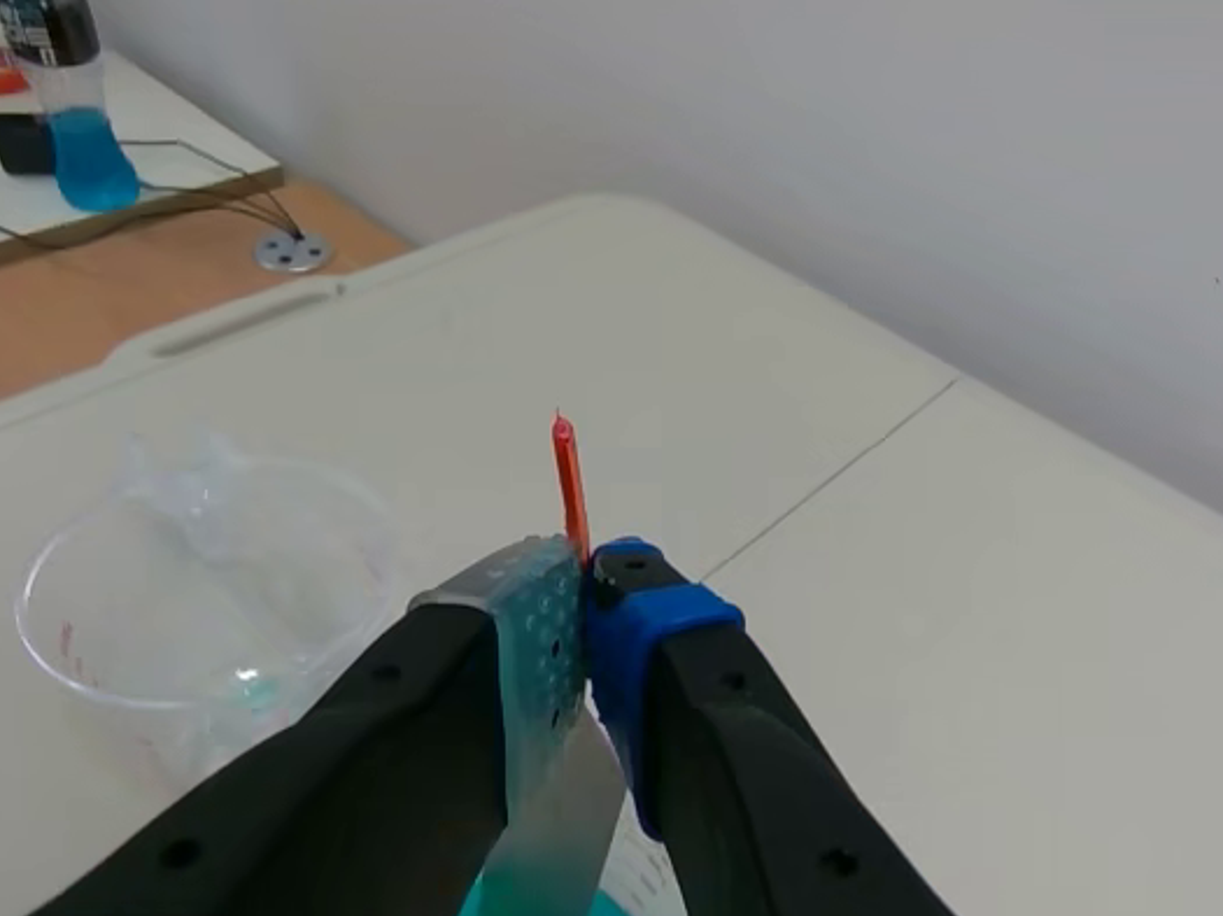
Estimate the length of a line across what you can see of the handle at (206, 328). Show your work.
Real span ≈ 12.5 cm
Opposite edges: (110, 363), (341, 280)
Span in pixels = √((341 − 110)² + (363 − 280)²) = 245 px
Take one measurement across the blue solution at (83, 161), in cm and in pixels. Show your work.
Real span ≈ 5.8 cm
Opposite edges: (57, 171), (119, 150)
Span in pixels = √((119 − 57)² + (171 − 150)²) = 65 px
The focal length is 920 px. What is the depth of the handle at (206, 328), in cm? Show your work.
Distance = focal length × real span ÷ span in pixels = 920 × 12.5 ÷ 245 = 46.9 cm
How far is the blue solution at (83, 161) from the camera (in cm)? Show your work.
Distance = focal length × real span ÷ span in pixels = 920 × 5.8 ÷ 65 = 82.1 cm
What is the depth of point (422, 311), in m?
0.480
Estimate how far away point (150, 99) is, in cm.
101.9
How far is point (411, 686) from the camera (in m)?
0.088
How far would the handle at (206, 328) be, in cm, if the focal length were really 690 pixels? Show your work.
Distance = focal length × real span ÷ span in pixels = 690 × 12.5 ÷ 245 = 35.2 cm
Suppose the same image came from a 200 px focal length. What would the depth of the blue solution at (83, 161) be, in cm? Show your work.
Distance = focal length × real span ÷ span in pixels = 200 × 5.8 ÷ 65 = 17.8 cm
